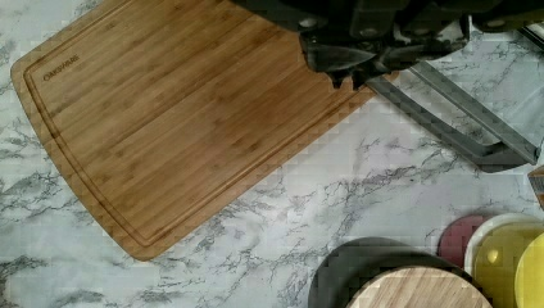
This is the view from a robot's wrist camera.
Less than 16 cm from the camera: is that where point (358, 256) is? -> No
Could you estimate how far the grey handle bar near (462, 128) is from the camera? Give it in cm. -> Roughly 50.5 cm.
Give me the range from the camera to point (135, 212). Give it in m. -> The camera is 0.470 m from point (135, 212).
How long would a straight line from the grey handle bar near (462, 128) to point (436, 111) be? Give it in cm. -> 3.9 cm
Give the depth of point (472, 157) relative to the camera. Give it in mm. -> Looks like 463 mm.
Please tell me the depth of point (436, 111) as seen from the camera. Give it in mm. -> Its depth is about 508 mm.
